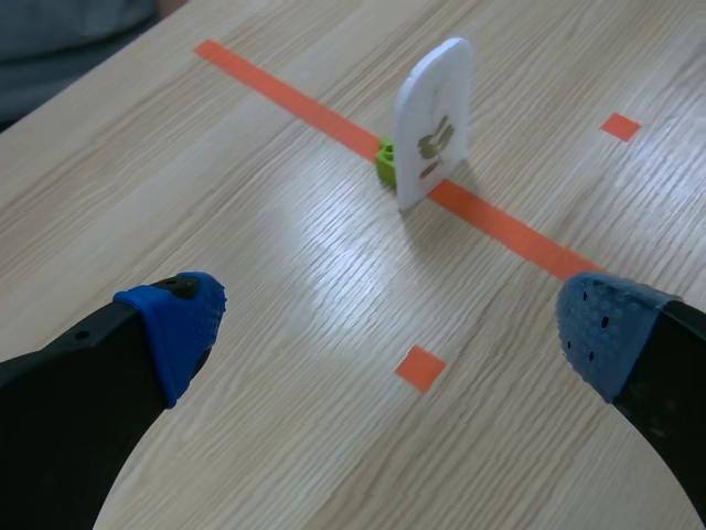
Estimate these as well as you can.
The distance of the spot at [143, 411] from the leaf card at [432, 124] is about 8.1 inches.
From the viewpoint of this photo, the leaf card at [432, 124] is 9.3 inches away.
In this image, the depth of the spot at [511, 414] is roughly 8.7 inches.
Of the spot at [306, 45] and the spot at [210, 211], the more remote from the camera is the spot at [306, 45].
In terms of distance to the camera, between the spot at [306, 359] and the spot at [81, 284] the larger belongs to the spot at [81, 284].
